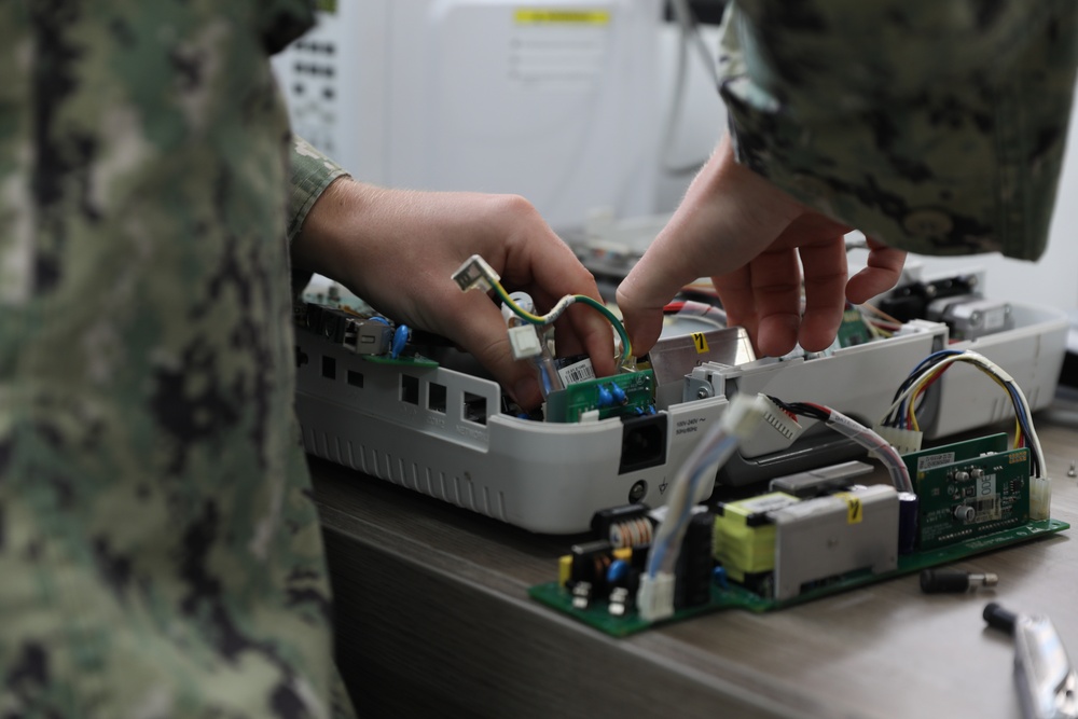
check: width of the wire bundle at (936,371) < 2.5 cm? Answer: No.
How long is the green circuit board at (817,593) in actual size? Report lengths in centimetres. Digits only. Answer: 21.3
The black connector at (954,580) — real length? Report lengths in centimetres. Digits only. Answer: 3.1
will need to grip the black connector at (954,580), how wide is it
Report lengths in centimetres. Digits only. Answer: 0.9
